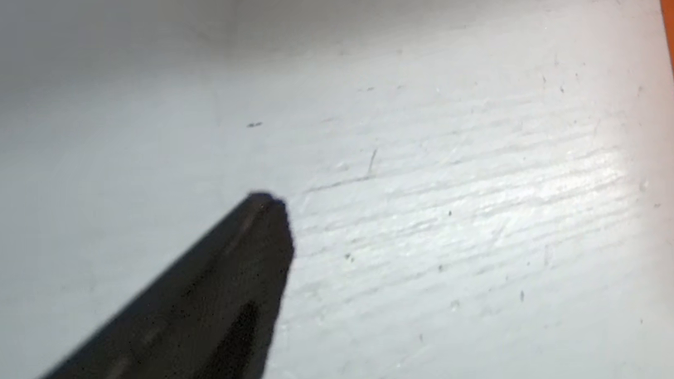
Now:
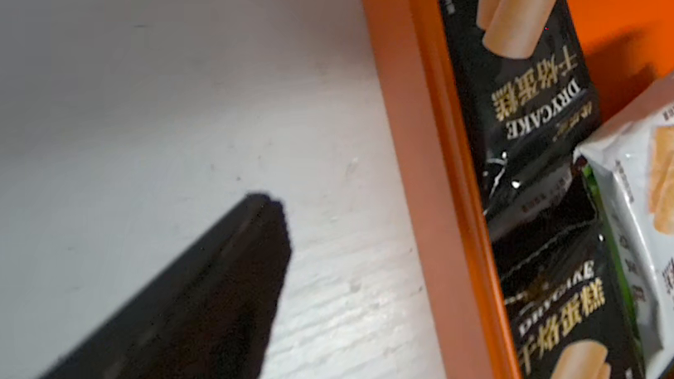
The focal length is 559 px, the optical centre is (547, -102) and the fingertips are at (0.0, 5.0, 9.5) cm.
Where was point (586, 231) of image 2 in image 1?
out of view
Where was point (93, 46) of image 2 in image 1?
out of view
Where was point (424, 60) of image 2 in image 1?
out of view
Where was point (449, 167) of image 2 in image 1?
out of view
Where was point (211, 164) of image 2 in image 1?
[543, 76]
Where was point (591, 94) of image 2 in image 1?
out of view
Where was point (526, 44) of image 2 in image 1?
out of view
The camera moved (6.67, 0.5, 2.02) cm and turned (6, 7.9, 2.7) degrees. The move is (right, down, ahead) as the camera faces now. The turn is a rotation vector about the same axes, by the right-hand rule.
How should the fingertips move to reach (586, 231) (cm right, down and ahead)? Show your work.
In image 1: out of view, so can't triangulate
Depth by eye ~ 15.8 cm
Right of the camera ~ 1.1 cm
Down from the camera ~ 8.8 cm
From the fingertips = (right, down, depth) - fingertips = (1.1, 8.8, 15.8) - (0.0, 5.0, 9.5) = (1.1, 3.8, 6.3) cm
Between the fingers? no
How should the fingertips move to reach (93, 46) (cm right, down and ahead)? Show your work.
In image 1: out of view, so can't triangulate
Depth by eye ~ 13.8 cm
Right of the camera ~ -11.3 cm
Down from the camera ~ 3.4 cm
From the fingertips = (right, down, depth) - fingertips = (-11.3, 3.4, 13.8) - (0.0, 5.0, 9.5) = (-11.3, -1.6, 4.3) cm
Between the fingers? no
